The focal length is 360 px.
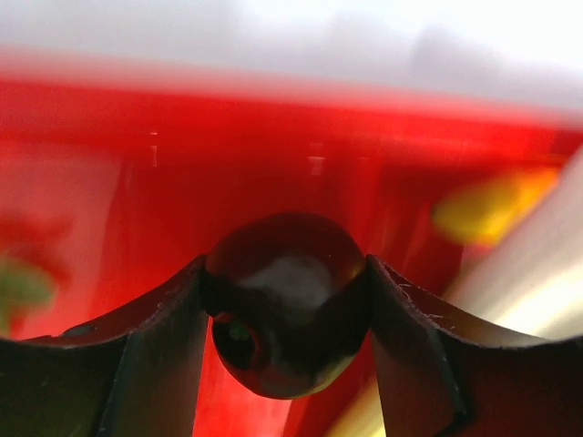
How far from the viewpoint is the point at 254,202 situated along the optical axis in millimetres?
151

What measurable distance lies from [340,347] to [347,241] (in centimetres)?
3.6

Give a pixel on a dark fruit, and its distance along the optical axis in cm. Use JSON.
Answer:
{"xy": [290, 319], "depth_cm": 10.8}

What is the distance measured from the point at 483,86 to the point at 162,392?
179 mm

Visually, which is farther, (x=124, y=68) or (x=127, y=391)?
(x=124, y=68)

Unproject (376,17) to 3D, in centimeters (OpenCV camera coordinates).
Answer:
(3.4, -8.4, 14.5)

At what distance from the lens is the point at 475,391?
0.062 m

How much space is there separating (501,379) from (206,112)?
0.125m

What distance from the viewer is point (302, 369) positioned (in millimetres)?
110

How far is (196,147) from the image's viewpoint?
5.49 inches

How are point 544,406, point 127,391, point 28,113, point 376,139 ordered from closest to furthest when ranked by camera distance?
point 544,406
point 127,391
point 28,113
point 376,139

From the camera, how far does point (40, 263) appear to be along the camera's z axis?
136mm

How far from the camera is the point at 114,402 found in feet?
0.226

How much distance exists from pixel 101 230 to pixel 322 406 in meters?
0.135

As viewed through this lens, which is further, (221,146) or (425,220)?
(425,220)

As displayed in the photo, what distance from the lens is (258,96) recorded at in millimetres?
140

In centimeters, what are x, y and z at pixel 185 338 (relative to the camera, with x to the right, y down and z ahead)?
(-3.4, 3.6, 11.1)

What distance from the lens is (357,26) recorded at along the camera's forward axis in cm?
14.4
